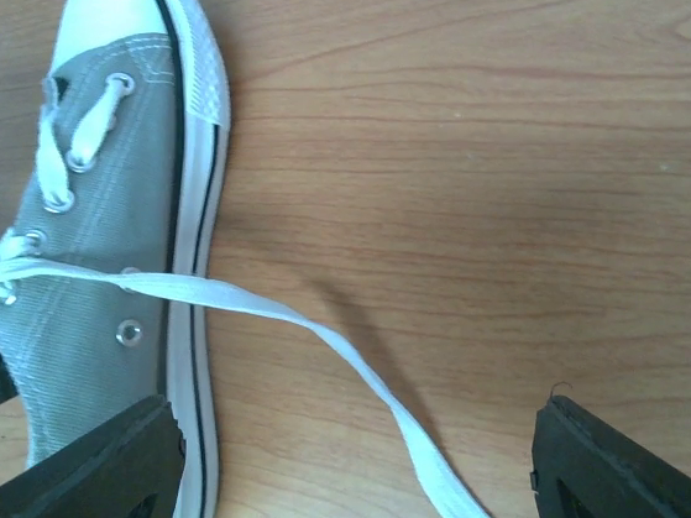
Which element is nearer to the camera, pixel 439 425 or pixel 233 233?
pixel 439 425

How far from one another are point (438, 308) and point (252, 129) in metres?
0.110

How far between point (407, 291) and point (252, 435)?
7.9cm

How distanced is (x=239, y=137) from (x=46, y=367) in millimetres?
115

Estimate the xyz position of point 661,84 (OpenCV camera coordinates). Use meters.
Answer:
(0.099, -0.055, 0.149)

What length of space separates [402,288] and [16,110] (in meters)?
0.252

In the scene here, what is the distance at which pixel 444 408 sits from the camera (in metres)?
0.157

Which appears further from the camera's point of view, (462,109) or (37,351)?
(462,109)

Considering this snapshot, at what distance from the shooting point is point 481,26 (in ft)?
0.575

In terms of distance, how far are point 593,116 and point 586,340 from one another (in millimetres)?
72

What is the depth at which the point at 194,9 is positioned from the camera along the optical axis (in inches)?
7.67

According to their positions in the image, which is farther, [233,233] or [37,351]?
[233,233]

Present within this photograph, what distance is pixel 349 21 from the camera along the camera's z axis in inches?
7.79

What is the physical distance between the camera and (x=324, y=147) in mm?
192

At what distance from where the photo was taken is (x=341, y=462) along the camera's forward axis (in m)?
0.166

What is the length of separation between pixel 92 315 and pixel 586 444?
0.476 feet

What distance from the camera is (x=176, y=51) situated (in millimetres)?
185

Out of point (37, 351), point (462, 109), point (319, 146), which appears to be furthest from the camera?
point (319, 146)

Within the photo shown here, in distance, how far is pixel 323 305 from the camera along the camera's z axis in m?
0.180

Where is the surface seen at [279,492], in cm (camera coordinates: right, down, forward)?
(-2.3, 8.3, 17.3)

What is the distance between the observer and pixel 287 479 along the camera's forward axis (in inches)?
6.81

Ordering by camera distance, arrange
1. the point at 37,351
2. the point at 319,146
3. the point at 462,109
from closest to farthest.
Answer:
the point at 37,351, the point at 462,109, the point at 319,146

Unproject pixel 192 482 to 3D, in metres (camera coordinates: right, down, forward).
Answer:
(-0.053, 0.077, 0.168)
